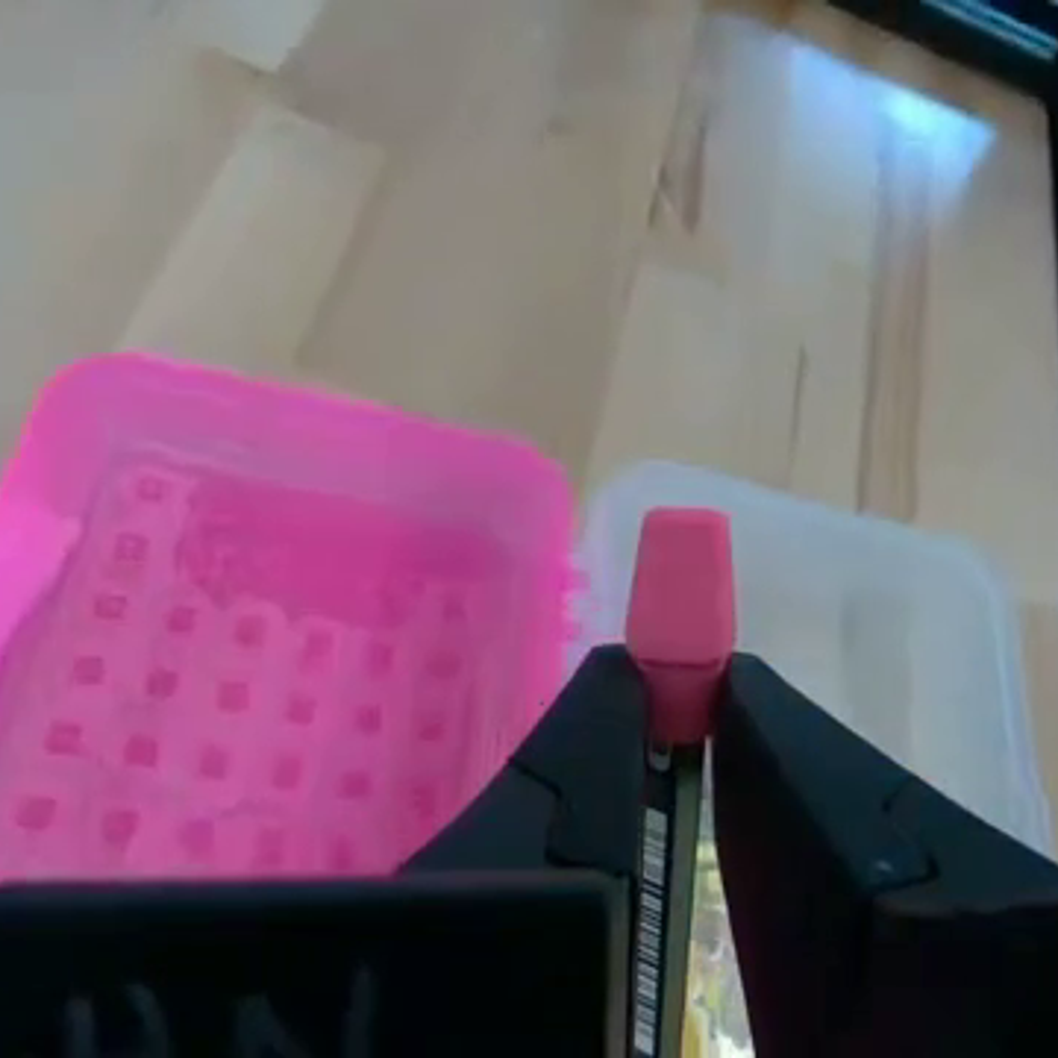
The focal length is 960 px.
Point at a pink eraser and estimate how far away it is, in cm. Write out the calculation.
Location: (680, 621)
Opposite edges: (680, 509), (680, 742)
Size in the image = 742 - 509 = 233 px
True size: about 2.6 cm
Distance from the camera = focal length * true size / size in the image = 960 * 2.6 / 233 = 10.7 cm
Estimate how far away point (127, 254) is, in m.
0.28
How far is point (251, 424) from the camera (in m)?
0.27
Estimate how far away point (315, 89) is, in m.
0.34
